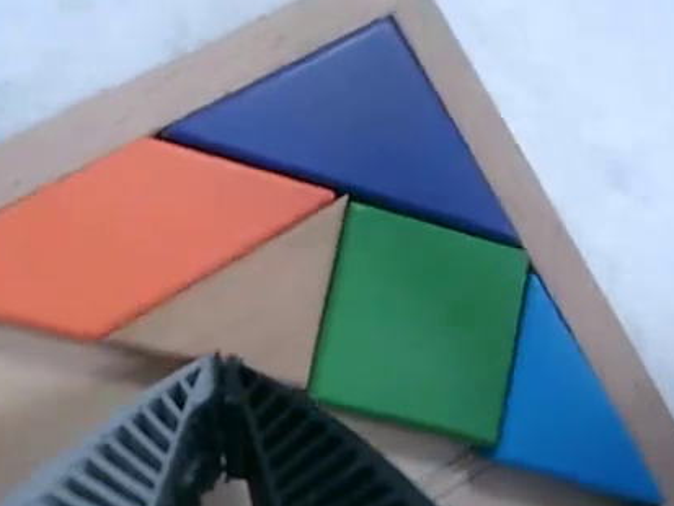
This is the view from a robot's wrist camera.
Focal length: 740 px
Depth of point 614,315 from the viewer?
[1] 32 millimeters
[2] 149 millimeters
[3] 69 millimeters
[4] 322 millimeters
[2]
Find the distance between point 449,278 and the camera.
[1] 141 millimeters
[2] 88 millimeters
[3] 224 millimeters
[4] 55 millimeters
[1]
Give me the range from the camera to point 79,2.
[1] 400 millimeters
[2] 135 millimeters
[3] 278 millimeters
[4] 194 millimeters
[2]
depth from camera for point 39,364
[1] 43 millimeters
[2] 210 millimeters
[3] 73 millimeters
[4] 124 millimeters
[4]
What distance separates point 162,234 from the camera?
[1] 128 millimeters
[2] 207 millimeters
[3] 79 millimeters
[1]
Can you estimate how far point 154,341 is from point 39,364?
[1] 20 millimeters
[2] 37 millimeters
[1]
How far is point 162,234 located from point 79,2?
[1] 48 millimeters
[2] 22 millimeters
[1]
